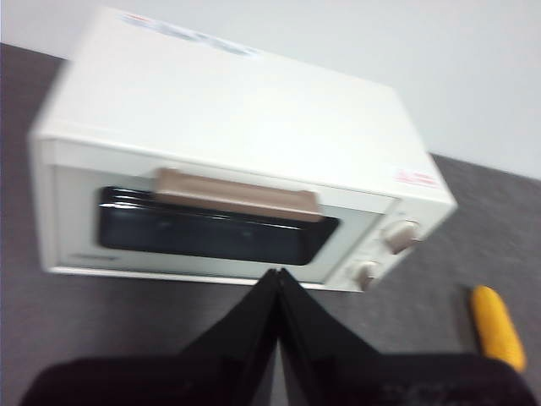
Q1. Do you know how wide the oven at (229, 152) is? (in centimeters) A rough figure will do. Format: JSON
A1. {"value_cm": 37}

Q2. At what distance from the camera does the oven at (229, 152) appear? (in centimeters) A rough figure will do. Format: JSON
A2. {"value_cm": 32}

